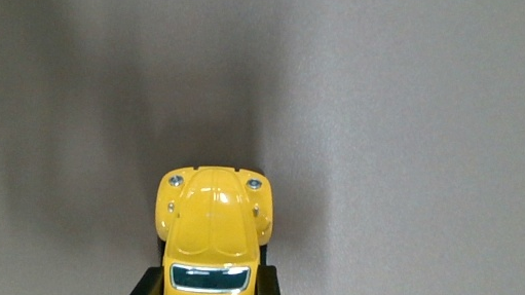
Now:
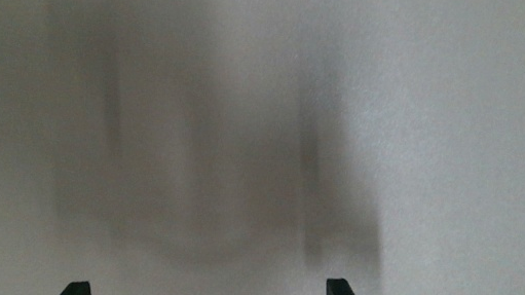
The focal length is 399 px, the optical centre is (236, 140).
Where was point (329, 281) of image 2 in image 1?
on the gripper
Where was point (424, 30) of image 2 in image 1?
[454, 175]
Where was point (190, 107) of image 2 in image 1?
hidden
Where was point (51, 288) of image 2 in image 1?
out of view
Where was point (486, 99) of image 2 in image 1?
[505, 244]
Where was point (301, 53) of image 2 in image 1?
[329, 192]
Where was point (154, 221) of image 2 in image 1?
out of view
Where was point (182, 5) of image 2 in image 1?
[201, 131]
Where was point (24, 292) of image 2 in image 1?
out of view
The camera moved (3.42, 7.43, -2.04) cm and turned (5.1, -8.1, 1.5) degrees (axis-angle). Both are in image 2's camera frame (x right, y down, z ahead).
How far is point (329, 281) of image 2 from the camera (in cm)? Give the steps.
In image 1: it moves with the camera, so can't triangulate
Depth by eye ~ 14.7 cm
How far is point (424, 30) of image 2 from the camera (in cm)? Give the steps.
In image 1: (454, 175)
Lens distortion: small
Corrected for the turn = (454, 175) rotated by (-5.1, 8.1, -1.5) degrees = (539, 209)
Disparity in y = 209 - 30 = 179 px
Pixels from centre = 209 - 140 = 69 px
Depth = (focal length * move down - pixels from centre * move ahead) / disparity = (399 * 7.43 - 69 * (-2.04)) / 179 = (2964.57 - (-140.76)) / 179 = 3105.33 / 179 = 17.3 cm
